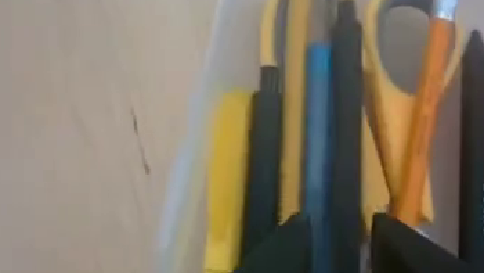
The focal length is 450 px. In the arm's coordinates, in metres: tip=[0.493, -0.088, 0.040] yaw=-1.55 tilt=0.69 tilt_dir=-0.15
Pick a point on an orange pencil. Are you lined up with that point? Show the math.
Orange pencil: at (440, 40)
Spot straight below the gripper: (322, 252)
Error right in the picture ≈ 0.041 m
Error up in the picture ≈ 0.071 m
Picture right, in the arm's axes = (cos(yaw), sin(yaw)) = (cos(-1.55), sin(-1.55)) = (0.021, -1.000)
Picture up, in the arm's axes = (-sin(yaw), cos(yaw)) = (1.000, 0.021)
Move = error right · picture right + error up · picture up = 0.041 · (0.021, -1.000) + 0.071 · (1.000, 0.021) = (0.072, -0.040) m
Goal = tip + move = (0.493, -0.088) + (0.072, -0.040) = (0.565, -0.128) m
Distance to move = √(0.072² + (-0.040)²) = 0.082 m
Lined up (within 0.02 m)? 0.082 ≥ 0.02, so no
